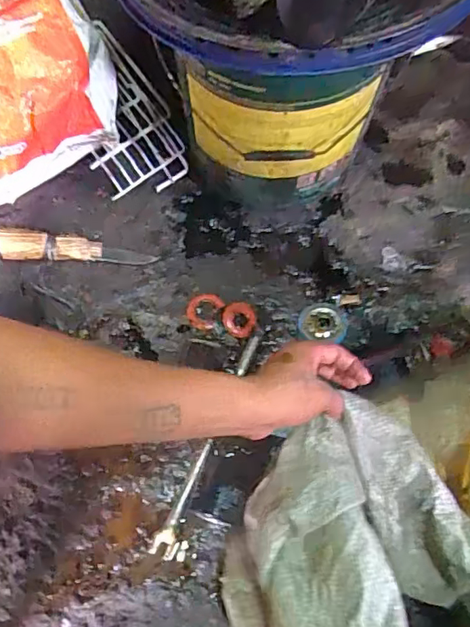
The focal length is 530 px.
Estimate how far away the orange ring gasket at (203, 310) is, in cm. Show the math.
Opposite edges: (186, 305), (226, 305)
Physical size ≈ 5.8 cm
Size in pixels = 226 - 186 = 40 px
Distance from the camera = focal length · physical size / size in pixels = 530 · 5.8 / 40 = 76.8 cm
